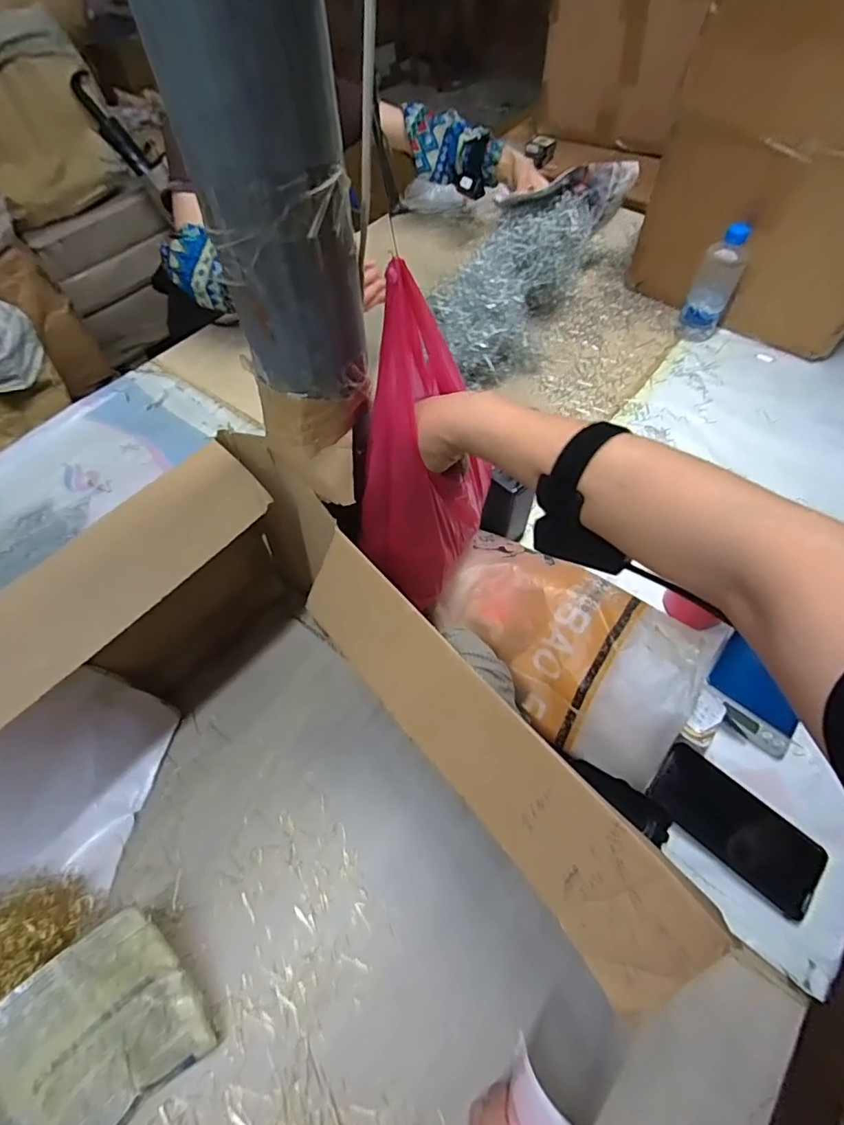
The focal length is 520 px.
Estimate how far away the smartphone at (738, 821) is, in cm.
53.4
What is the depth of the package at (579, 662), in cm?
56.1
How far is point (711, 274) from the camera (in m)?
0.874
